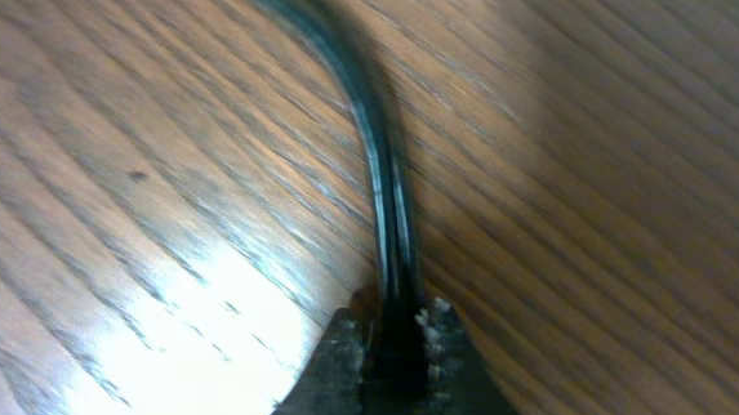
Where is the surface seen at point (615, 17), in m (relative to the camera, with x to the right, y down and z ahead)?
(0.058, -0.045, 0.096)

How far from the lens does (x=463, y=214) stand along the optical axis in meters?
0.098

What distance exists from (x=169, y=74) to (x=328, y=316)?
6.9 centimetres

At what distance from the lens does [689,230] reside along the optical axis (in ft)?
0.318

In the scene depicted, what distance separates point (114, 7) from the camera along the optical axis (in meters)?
0.099

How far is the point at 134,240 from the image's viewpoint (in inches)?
3.95

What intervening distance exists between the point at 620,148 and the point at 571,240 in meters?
0.025

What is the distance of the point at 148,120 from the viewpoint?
0.327ft

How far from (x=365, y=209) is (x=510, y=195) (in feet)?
0.112

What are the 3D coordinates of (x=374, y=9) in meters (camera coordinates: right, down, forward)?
(0.001, -0.047, 0.098)

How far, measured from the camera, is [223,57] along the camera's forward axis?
3.89 inches

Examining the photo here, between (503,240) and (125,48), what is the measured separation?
10.0cm

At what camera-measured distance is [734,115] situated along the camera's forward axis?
0.315ft

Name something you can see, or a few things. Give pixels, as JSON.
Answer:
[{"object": "black cable", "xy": [382, 163]}]

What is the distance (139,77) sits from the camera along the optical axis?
9.9 cm
